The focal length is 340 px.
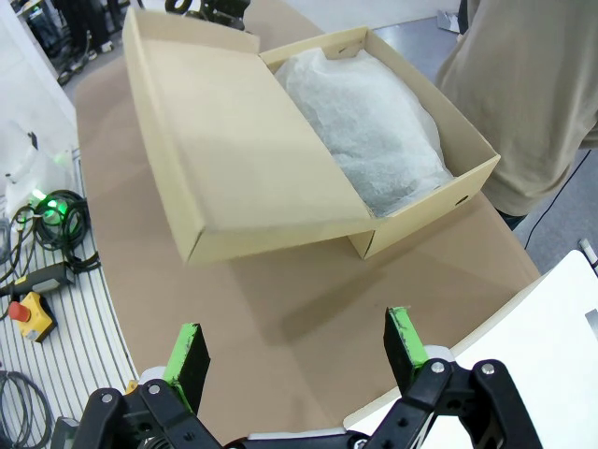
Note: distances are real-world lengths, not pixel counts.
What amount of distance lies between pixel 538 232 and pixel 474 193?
1229 millimetres

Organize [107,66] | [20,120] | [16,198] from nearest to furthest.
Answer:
[16,198], [107,66], [20,120]

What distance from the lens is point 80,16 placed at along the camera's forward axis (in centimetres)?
184.2

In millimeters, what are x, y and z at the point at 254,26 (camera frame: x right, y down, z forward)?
(-110, -498, 716)

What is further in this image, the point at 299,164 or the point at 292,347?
the point at 292,347

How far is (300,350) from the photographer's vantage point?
0.41 meters

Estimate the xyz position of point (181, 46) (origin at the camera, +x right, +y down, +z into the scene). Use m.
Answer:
(-0.154, -0.241, 0.377)

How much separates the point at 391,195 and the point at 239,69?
26.4cm

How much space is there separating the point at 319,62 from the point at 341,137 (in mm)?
131

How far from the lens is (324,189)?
14.07 inches

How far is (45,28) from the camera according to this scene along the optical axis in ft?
6.97

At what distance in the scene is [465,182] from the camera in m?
0.40

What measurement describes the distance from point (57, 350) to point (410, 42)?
2577mm

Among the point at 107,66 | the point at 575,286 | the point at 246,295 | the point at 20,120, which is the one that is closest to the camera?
the point at 575,286

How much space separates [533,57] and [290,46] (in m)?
0.38

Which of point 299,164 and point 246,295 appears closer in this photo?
point 299,164

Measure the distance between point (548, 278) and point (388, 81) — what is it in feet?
1.10

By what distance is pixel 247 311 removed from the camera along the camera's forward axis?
0.44 metres

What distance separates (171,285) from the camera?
0.46 meters

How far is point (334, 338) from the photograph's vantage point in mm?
418

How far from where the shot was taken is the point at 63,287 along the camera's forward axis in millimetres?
607

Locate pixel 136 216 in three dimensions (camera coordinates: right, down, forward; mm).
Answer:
(-267, -24, 511)
